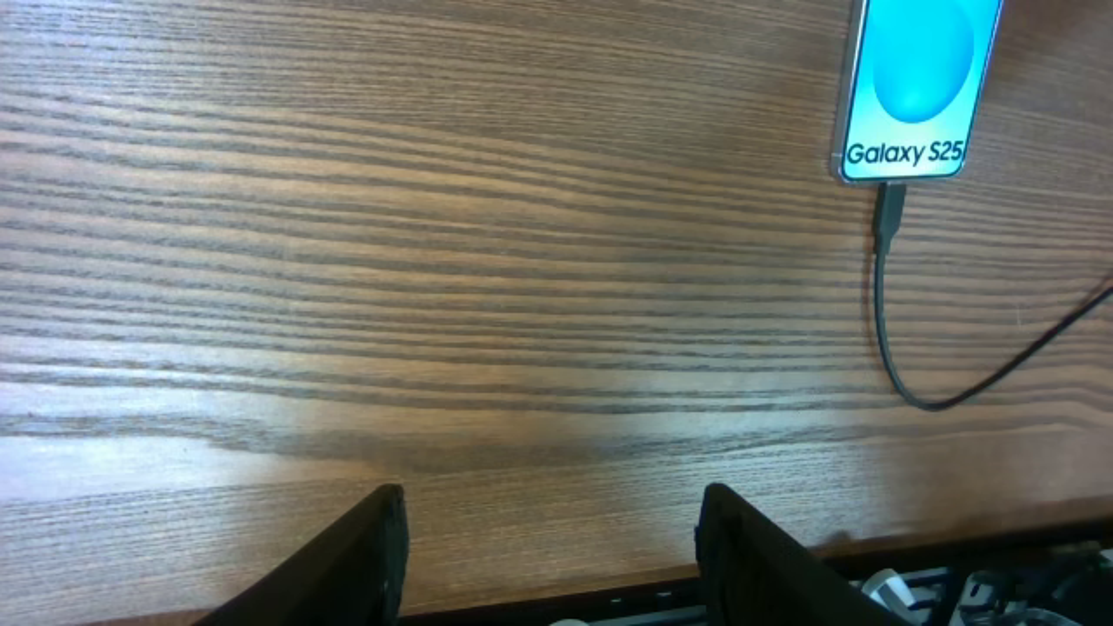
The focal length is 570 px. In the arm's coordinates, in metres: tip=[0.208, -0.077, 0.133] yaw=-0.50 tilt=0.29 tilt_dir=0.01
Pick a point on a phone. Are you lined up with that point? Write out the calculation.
Phone: pixel (922, 40)
Spot straight below the gripper: (466, 286)
Gap right in the picture ≈ 0.197 m
Gap up in the picture ≈ 0.100 m
Picture right, in the arm's axes = (cos(yaw), sin(yaw)) = (cos(-0.50), sin(-0.50)) = (0.878, -0.479)
Picture up, in the arm's axes = (-sin(yaw), cos(yaw)) = (0.479, 0.878)
Move = gap right × picture right + gap up × picture up = 0.197 × (0.878, -0.479) + 0.100 × (0.479, 0.878) = (0.221, -0.007) m
New position = tip + move = (0.208, -0.077) + (0.221, -0.007) = (0.429, -0.084) m
Distance to move = √(0.221² + (-0.007)²) = 0.221 m
Lined up (within 0.02 m)? 0.221 ≥ 0.02, so no
